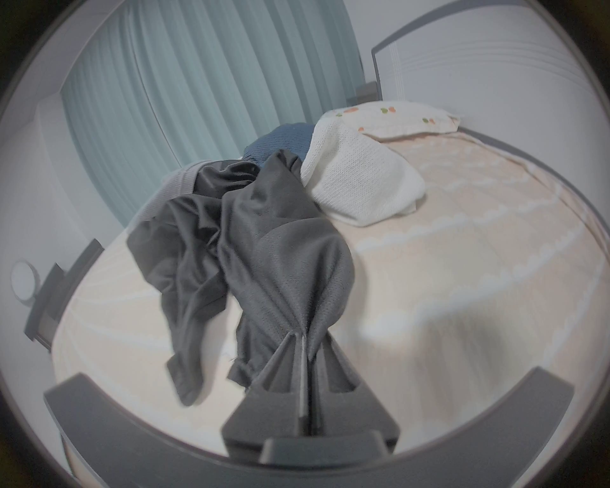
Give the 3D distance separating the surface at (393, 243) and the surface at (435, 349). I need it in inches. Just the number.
3.8

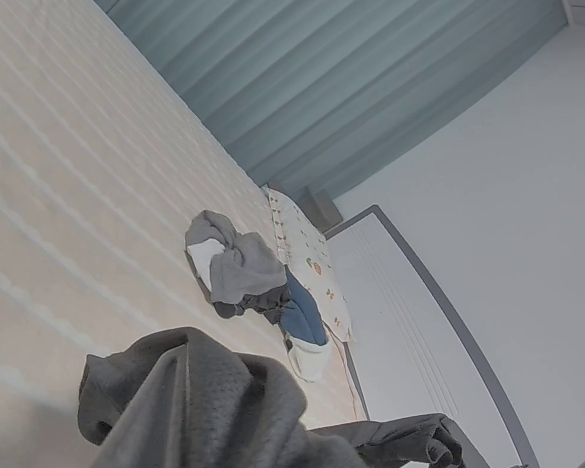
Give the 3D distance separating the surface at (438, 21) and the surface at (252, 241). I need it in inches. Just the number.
69.4

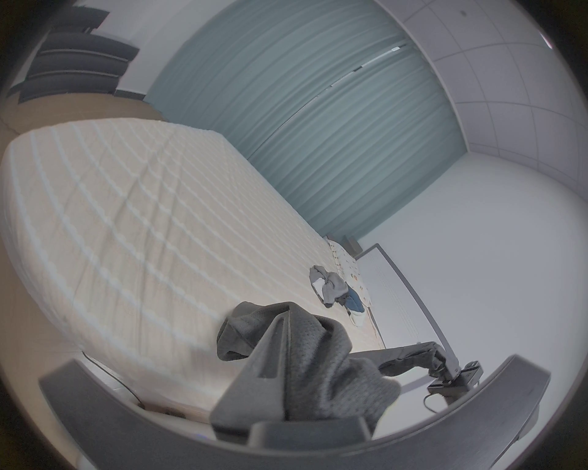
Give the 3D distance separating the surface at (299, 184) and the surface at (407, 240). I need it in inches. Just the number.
53.2

